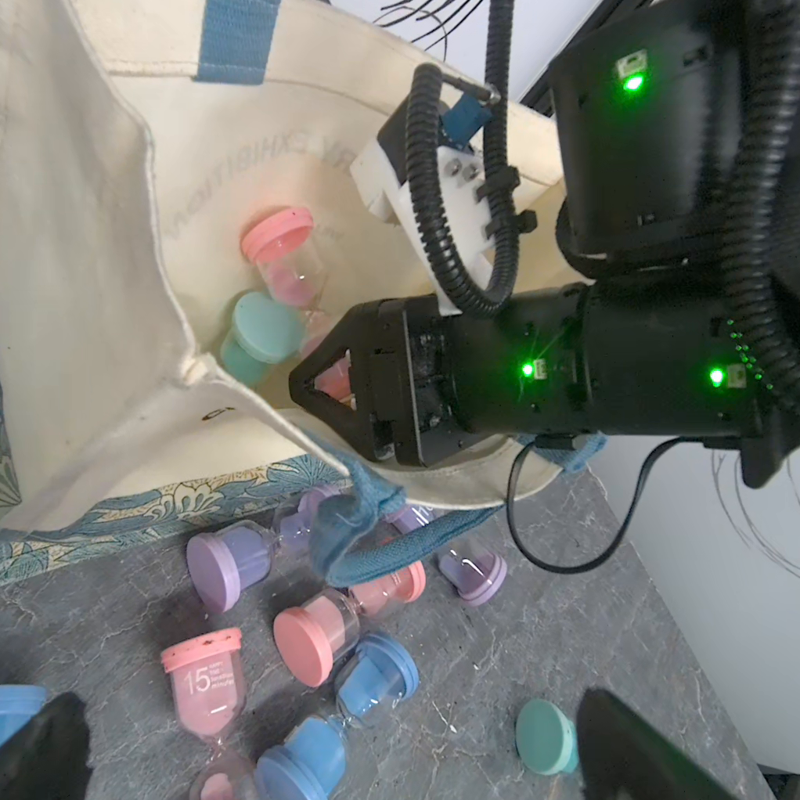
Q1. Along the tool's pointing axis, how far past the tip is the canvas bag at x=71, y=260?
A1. Approx. 10.5 cm.

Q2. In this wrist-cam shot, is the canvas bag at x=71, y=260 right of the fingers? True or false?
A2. false

